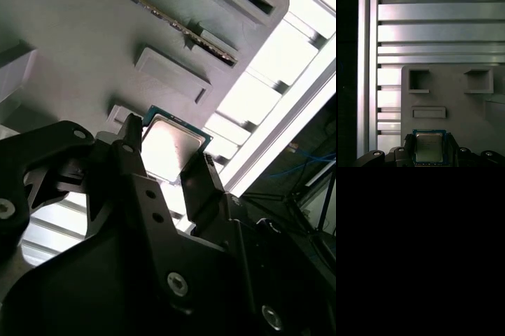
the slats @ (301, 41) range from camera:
8 in
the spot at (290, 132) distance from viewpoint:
10 in
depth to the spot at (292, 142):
50 in
